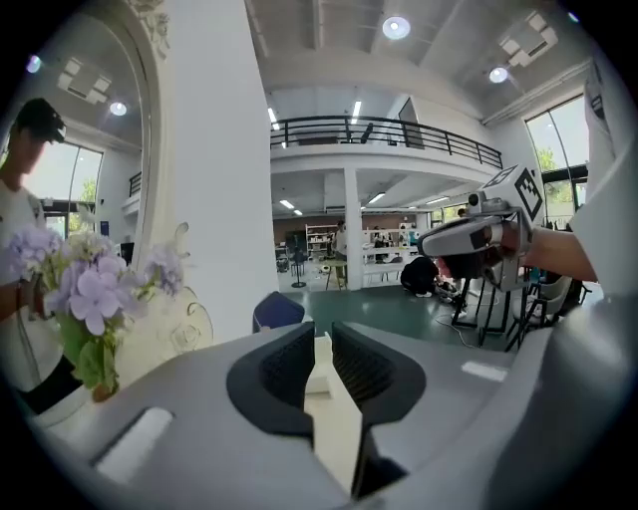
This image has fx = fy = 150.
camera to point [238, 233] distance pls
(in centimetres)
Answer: 53.1
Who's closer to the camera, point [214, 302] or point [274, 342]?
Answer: point [274, 342]
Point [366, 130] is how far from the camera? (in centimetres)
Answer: 248.0
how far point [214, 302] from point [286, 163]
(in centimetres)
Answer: 276.5
